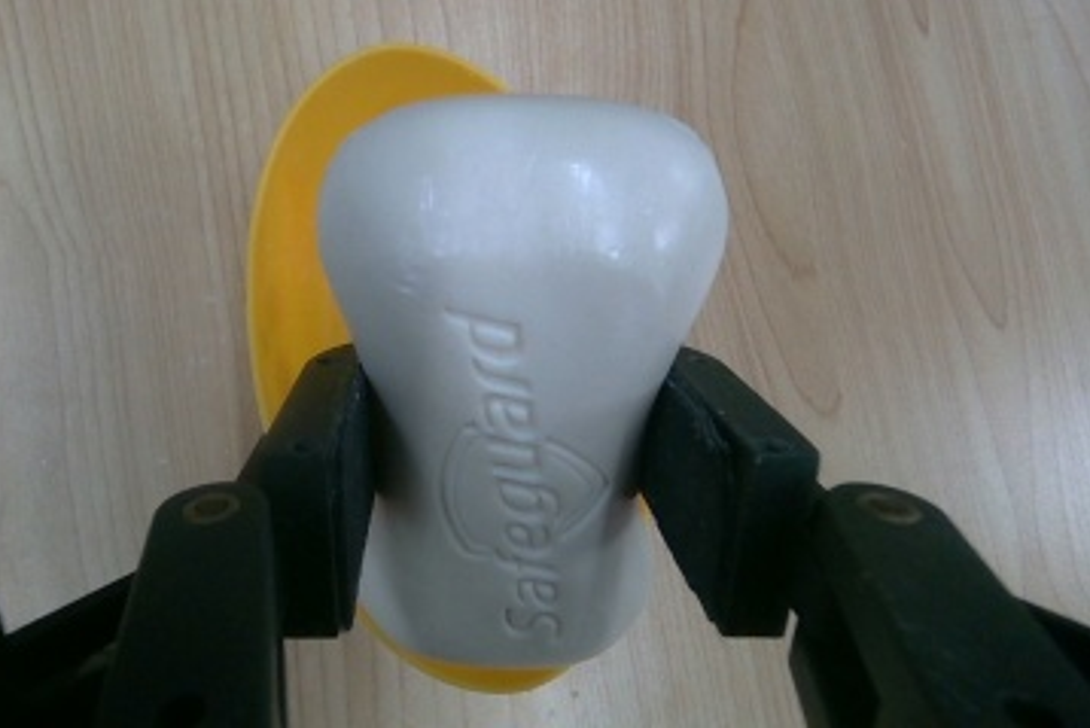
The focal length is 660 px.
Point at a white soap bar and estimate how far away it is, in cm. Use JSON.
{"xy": [522, 223], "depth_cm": 7.7}
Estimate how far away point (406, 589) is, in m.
0.098
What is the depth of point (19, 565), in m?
0.166
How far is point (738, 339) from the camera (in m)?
0.195
